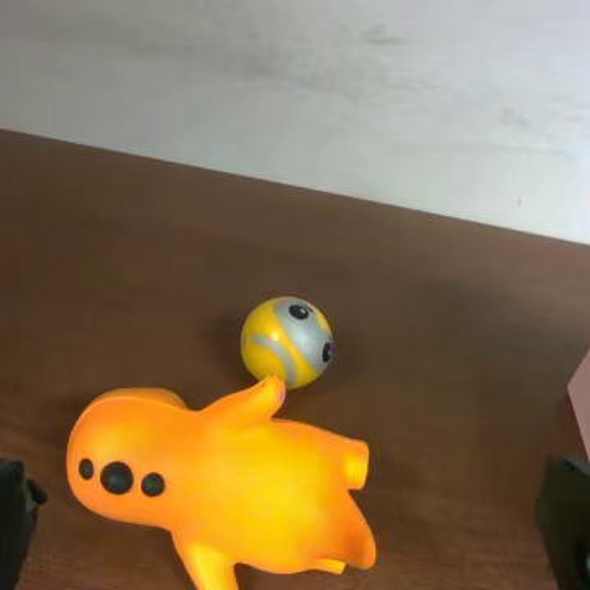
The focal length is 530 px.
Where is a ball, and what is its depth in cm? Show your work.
Pixel: (285, 333)
Edge pixels: (241, 342), (331, 342)
Apparent size = 331 - 241 = 90 px
Real size ~ 5.4 cm
Distance from the camera = focal length * real size / apparent size = 530 * 5.4 / 90 = 31.8 cm
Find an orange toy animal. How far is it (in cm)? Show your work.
Pixel: (228, 476)
Edge pixels: (77, 497), (367, 474)
Apparent size = sqrt((367 - 77)**2 + (497 - 474)**2) = 291 px
Real size ~ 12.4 cm
Distance from the camera = focal length * real size / apparent size = 530 * 12.4 / 291 = 22.6 cm
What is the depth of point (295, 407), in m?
0.330
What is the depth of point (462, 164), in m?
0.571
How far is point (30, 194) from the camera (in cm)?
51.8
